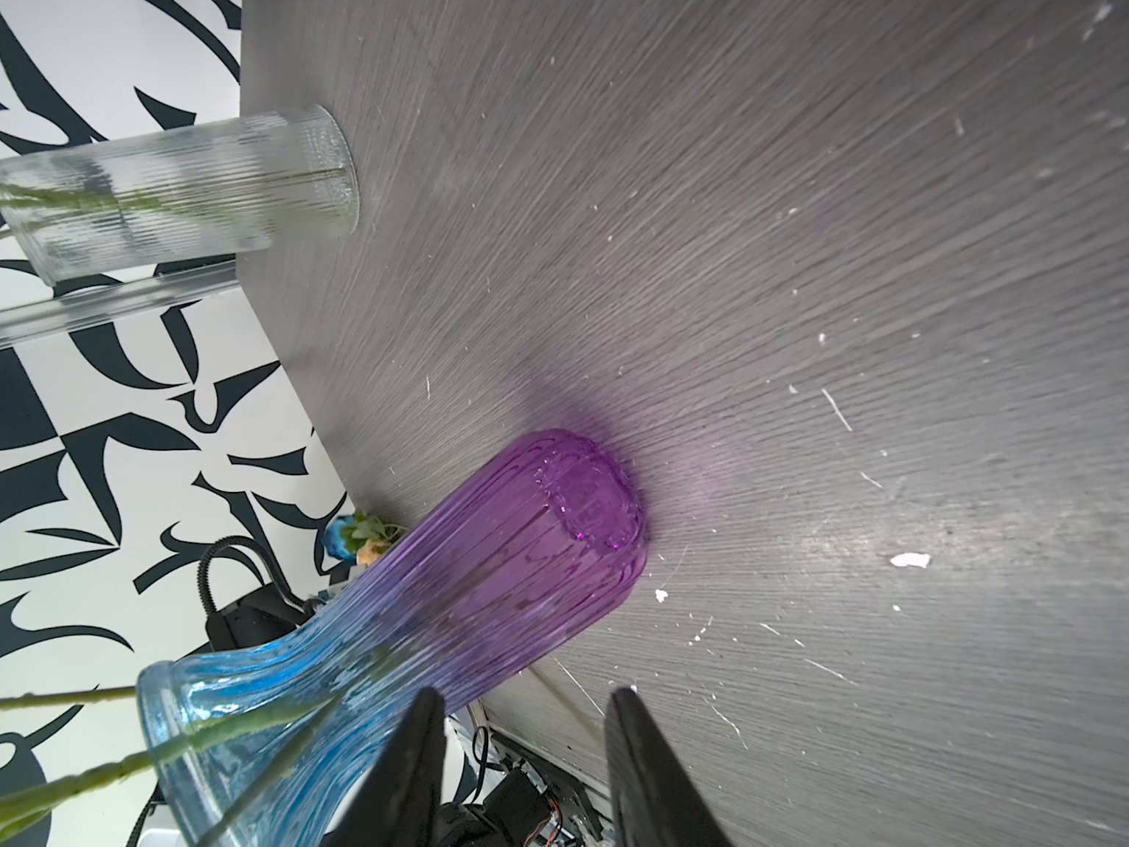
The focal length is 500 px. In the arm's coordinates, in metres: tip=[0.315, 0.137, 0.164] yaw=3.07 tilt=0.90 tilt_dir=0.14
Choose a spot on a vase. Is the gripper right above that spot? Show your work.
Vase: pixel (562, 520)
Going straight down, the gripper lands at: (856, 412)
Offset right in the image ≈ -0.090 m
Offset up in the image ≈ -0.087 m
Image right, in the arm's axes = (cos(yaw), sin(yaw)) = (cos(3.07), sin(3.07)) = (-0.997, 0.072)
Image up, in the arm's axes = (-sin(yaw), cos(yaw)) = (-0.072, -0.997)
Move = offset right * image right + offset up * image up = -0.090 * (-0.997, 0.072) + (-0.087) * (-0.072, -0.997) = (0.096, 0.080) m
Goal = tip + move = (0.315, 0.137) + (0.096, 0.080) = (0.411, 0.217) m
Length of the move = sqrt(0.096^2 + 0.080^2) = 0.125 m
Lined up (within 0.02 m)? 0.125 >= 0.02, so no
